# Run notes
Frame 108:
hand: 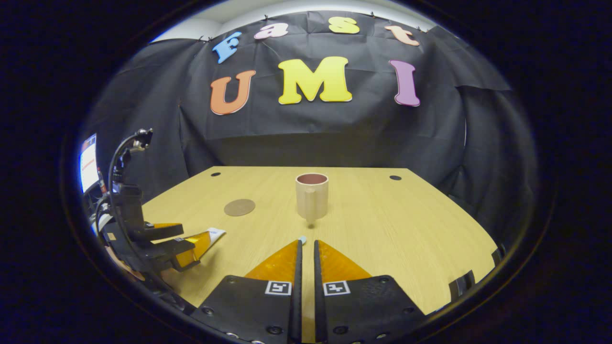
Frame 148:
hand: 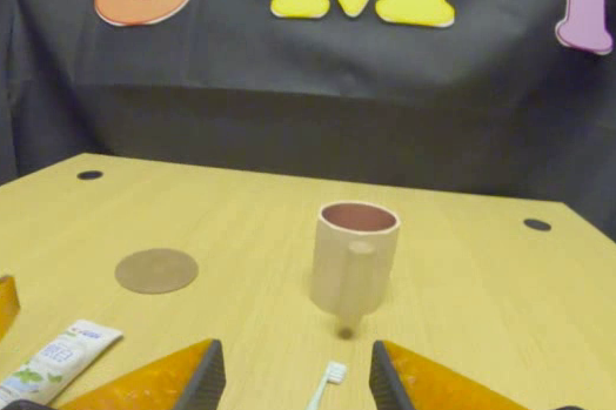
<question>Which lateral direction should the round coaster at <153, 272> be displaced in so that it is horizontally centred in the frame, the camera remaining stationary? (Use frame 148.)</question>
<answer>Right.</answer>
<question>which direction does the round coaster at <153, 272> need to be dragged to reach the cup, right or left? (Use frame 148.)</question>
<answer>Right.</answer>
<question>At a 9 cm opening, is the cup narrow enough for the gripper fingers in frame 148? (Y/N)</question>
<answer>Y.</answer>
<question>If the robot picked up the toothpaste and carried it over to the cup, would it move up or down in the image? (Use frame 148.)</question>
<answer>Up.</answer>
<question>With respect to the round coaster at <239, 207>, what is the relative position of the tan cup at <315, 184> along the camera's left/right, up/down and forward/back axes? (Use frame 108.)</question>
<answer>Right 19.9 cm, up 7.6 cm, back 8.5 cm.</answer>
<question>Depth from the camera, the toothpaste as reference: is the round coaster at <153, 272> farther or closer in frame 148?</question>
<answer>Farther.</answer>
